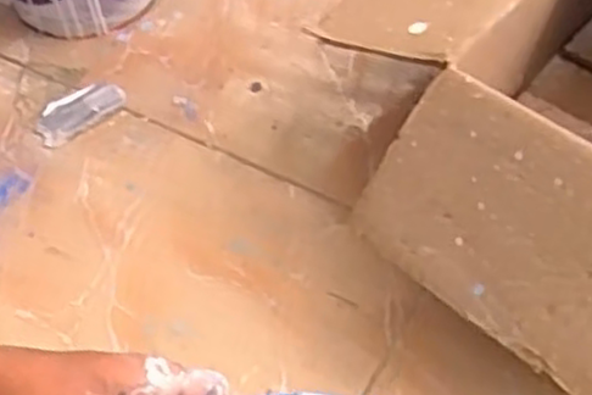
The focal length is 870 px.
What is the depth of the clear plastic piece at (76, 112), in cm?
85.2
